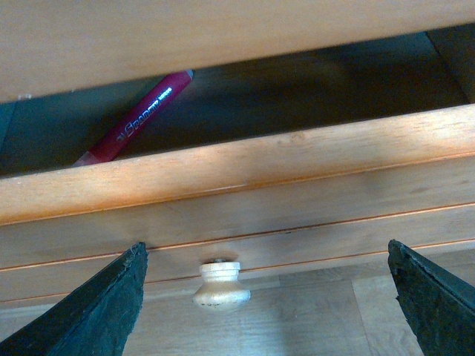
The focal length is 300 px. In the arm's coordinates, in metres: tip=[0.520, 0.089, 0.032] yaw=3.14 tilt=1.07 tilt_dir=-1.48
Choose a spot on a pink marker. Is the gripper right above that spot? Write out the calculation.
Pink marker: pixel (137, 119)
Where the gripper would land: (261, 247)
Gap right in the image: about -0.090 m
Gap up in the image: about 0.115 m
Image right, in the arm's axes = (cos(yaw), sin(yaw)) = (cos(3.14), sin(3.14)) = (-1.000, 0.002)
Image up, in the arm's axes = (-sin(yaw), cos(yaw)) = (-0.002, -1.000)
Move = gap right * image right + gap up * image up = -0.090 * (-1.000, 0.002) + 0.115 * (-0.002, -1.000) = (0.090, -0.115) m
Target = tip + move = (0.520, 0.089) + (0.090, -0.115) = (0.610, -0.026) m
Length of the move = sqrt(0.090^2 + (-0.115)^2) = 0.146 m
Lined up (within 0.02 m)? 0.146 >= 0.02, so no
